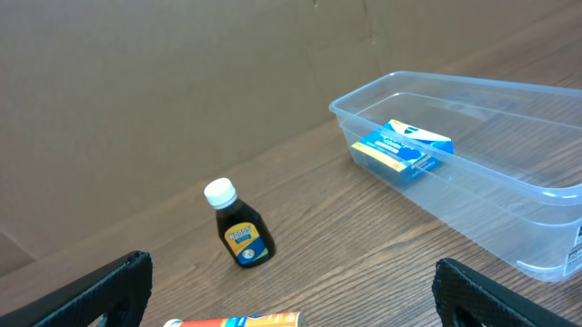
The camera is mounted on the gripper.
1. Is the gap between the fingertips and the bottle near (245, 236) smaller than 20 in?
A. No B. Yes
B.
2. Where along the depth axis is the container near (502, 190), counting from the camera?
A. 3.0 in B. 8.1 in C. 13.4 in D. 4.9 in
B.
3. Is the container near (502, 190) sitting left or right of the fingertips?
A. right B. left
A.
